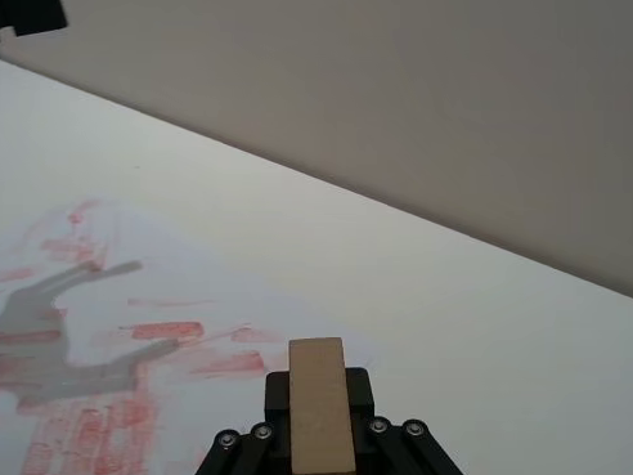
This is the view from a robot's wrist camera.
farther item, pixel x=421, y=151 vs pixel x=587, y=62: pixel x=421, y=151
deeper of pixel x=12, y=300 and pixel x=257, y=416: pixel x=12, y=300
pixel x=288, y=187 distance to camera (meters): 0.46
